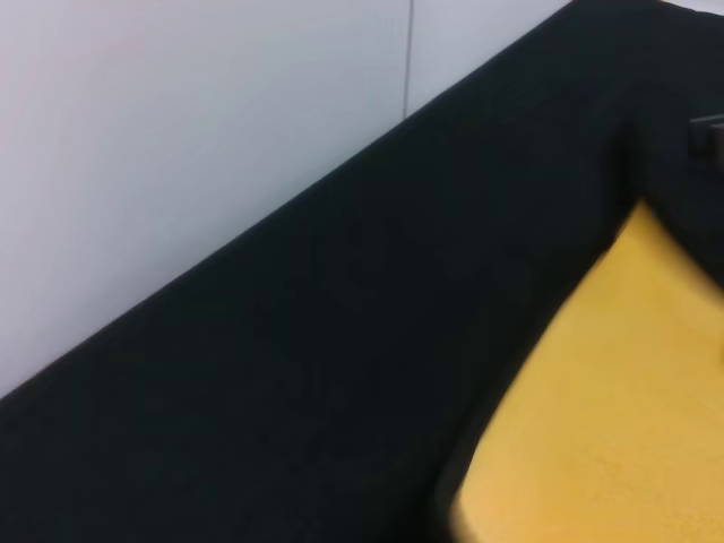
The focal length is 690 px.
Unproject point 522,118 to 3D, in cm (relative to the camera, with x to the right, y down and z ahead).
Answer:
(13.9, -13.0, 57.6)

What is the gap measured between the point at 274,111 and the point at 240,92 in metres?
0.033

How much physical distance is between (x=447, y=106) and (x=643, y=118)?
6.58 inches

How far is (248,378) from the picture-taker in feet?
1.265

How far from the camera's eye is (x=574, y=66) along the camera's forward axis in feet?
2.142

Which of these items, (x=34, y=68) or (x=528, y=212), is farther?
(x=528, y=212)

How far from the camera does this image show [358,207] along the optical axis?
492 millimetres

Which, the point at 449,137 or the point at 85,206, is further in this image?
the point at 449,137

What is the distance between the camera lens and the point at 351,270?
44.4 centimetres

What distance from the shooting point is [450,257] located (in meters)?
0.459

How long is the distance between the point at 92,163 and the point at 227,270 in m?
0.123

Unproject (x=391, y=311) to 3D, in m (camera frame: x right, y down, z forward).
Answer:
(0.023, 0.023, 0.421)

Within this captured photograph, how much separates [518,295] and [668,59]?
37.1cm

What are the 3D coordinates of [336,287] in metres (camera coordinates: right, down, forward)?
(-0.011, 0.009, 0.436)

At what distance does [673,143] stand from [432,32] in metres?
0.219

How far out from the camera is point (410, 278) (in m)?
0.442

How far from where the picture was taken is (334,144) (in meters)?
0.487

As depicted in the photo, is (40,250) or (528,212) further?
(528,212)

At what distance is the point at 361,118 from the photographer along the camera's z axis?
501mm

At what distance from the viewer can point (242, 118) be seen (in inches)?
15.97

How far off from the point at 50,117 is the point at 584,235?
13.99 inches
